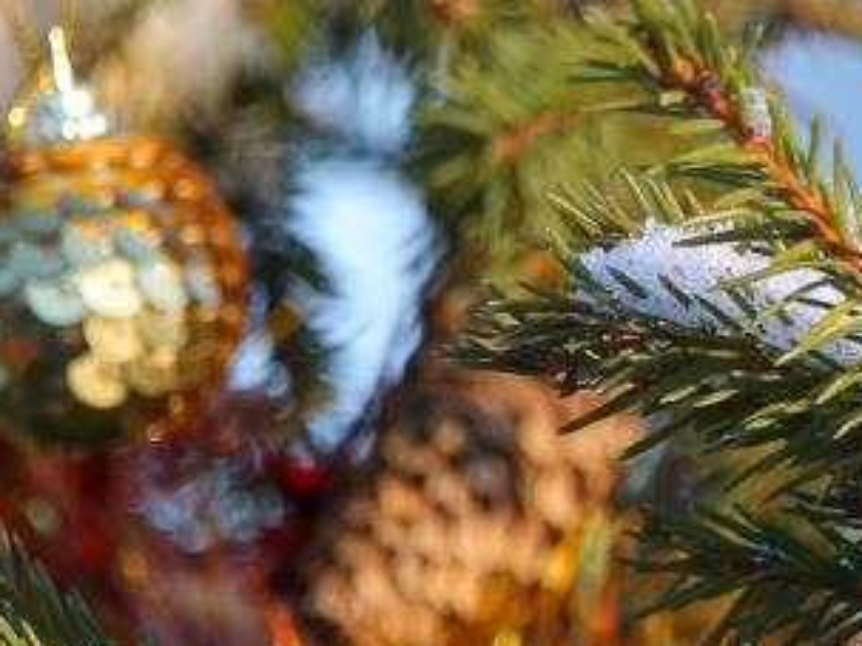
Prompt: If I drew a straight line from the pine cone seen at column 459, row 519 to the gold bell ornament seen at column 81, row 277, how long would it be in inches? Reply in plain English.
Response: I get 2.9 inches.

Prompt: If I drew a straight line from point column 624, row 257 to point column 772, row 579, how long would it be in inches? Reply in plain English.
Response: I get 1.8 inches.

Prompt: If I drew a straight line from point column 823, row 530 to point column 320, row 559, how long would it be in inches? Reply in plain English.
Response: I get 7.3 inches.

Prompt: Depth of the pine cone seen at column 459, row 519 from the viewer in inches? Reply in plain English.
Response: Roughly 28.6 inches.

Prompt: The gold bell ornament seen at column 81, row 277: less than 13 inches from camera?
Response: No.

